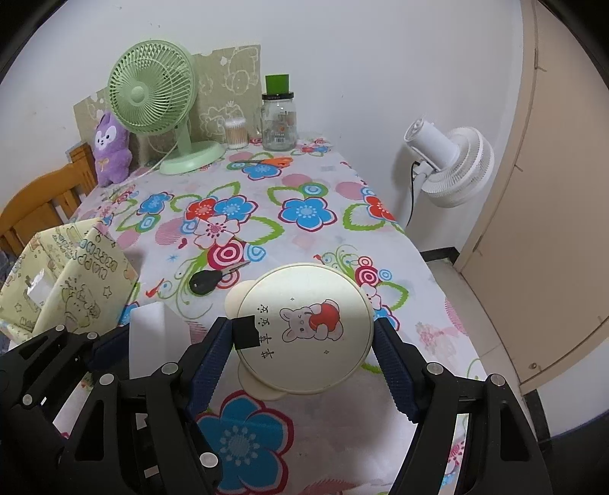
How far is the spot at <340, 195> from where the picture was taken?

14.4 inches from the camera.

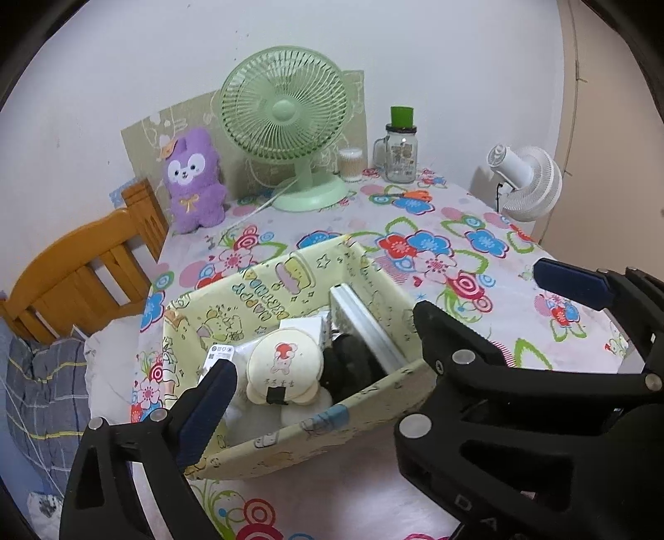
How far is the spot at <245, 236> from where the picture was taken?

17.8 inches from the camera.

